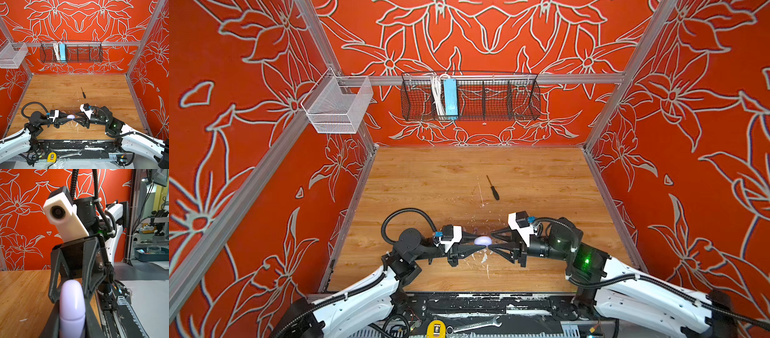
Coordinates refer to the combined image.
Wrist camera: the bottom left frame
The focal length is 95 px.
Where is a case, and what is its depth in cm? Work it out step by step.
Position in the image: (71, 306)
Edge pixels: (59, 308), (85, 308)
Size in the image = 85 - 59 = 26 px
Actual size ≈ 1.9 cm
Depth = focal length * actual size / size in the image = 95 * 1.9 / 26 = 6.9 cm
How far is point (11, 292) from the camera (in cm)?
52.6
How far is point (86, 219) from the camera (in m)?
0.218
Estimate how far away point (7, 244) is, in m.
0.773
